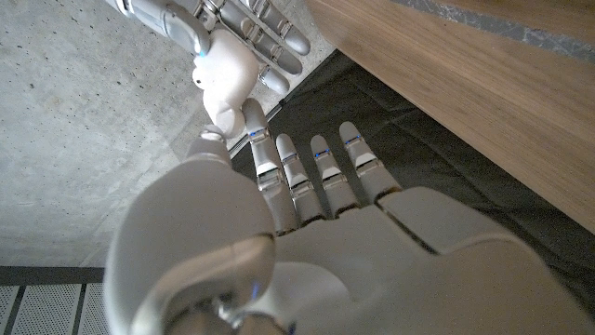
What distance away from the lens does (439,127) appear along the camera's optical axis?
0.47 m

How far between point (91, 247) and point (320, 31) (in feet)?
4.52

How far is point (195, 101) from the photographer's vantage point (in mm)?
765

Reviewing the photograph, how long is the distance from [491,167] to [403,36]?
0.28 m

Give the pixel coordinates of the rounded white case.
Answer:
(226, 79)

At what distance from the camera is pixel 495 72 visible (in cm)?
26.5

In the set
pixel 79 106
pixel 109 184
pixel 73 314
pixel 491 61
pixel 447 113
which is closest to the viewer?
pixel 491 61

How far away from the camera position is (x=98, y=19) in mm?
528

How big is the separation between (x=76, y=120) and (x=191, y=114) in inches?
12.82

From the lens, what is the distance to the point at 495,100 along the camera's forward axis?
0.29 meters

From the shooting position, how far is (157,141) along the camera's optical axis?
0.80m

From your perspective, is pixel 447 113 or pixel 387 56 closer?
pixel 447 113

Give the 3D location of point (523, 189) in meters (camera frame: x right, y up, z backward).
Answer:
(0.411, -0.027, -0.369)

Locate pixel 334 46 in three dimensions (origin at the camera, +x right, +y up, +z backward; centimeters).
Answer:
(14.8, 42.0, -74.4)

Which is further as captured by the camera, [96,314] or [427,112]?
[96,314]

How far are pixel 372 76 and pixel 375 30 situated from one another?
0.679ft

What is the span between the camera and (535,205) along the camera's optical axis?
0.36 metres

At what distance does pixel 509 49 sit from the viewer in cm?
23.2
